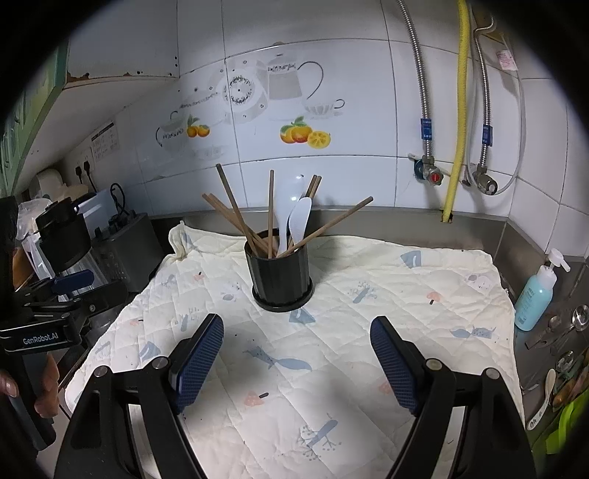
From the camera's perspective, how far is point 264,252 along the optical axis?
15.53 inches

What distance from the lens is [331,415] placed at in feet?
0.73

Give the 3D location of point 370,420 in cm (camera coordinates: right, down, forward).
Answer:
(9.0, 19.9, 20.6)

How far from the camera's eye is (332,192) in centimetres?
45.6

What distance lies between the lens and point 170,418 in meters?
0.05

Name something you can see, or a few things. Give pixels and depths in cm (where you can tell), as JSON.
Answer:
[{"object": "blue soap bottle", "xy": [536, 295]}, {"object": "steel worktop", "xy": [532, 363]}, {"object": "tiled wall", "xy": [331, 74], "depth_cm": 31.9}, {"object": "yellow hose", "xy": [460, 111], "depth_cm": 26.0}]

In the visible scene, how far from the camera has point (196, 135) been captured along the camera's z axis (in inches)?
16.97

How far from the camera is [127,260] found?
1.384ft

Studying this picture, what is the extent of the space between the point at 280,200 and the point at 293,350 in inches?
9.97

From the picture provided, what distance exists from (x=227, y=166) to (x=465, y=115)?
1.655 feet

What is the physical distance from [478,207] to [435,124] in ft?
0.71

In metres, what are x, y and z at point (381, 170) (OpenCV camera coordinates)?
(0.171, -0.168, 0.406)

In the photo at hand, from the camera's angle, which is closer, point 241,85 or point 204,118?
point 241,85

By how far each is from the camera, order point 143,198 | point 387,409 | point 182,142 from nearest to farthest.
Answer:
point 387,409 < point 182,142 < point 143,198

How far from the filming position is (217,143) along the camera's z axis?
1.432 ft

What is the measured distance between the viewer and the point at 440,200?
407mm

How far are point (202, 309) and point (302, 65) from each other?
507 mm

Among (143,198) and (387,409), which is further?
(143,198)
